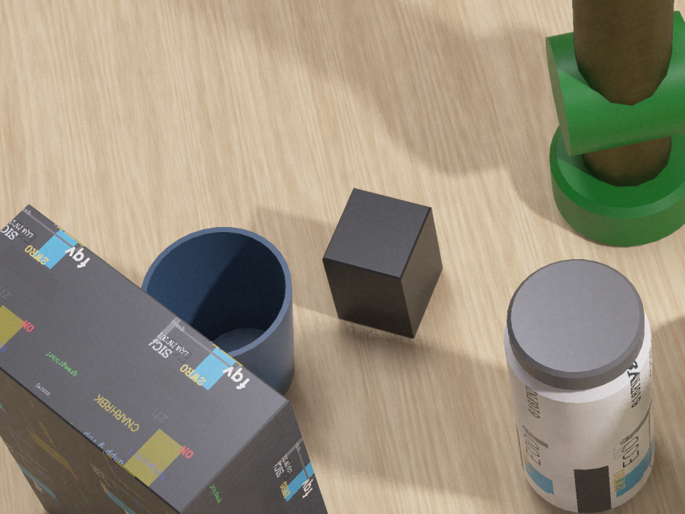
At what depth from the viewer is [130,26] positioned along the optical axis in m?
1.239

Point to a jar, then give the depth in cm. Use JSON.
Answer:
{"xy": [581, 385], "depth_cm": 93.0}

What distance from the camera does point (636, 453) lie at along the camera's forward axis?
39.48 inches

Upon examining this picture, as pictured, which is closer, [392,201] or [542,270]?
[542,270]

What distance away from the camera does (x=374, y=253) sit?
3.491 feet

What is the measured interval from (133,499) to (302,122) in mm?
352

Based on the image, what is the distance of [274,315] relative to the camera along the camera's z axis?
3.596 ft

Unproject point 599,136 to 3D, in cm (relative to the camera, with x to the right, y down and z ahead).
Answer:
(12.5, -5.8, 104.1)

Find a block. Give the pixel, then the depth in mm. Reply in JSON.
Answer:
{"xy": [383, 263], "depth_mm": 1060}

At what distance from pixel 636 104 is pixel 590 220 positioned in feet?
0.297

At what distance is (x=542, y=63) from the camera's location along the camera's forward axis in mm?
1186

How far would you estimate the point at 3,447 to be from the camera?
1106 mm

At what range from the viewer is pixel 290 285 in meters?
1.038

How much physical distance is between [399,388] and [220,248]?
117 mm

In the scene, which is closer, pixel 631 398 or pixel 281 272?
pixel 631 398

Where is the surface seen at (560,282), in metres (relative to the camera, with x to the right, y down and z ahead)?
(0.096, 0.011, 0.948)

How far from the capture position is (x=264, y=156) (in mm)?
1178

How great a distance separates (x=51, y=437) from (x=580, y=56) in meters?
0.308
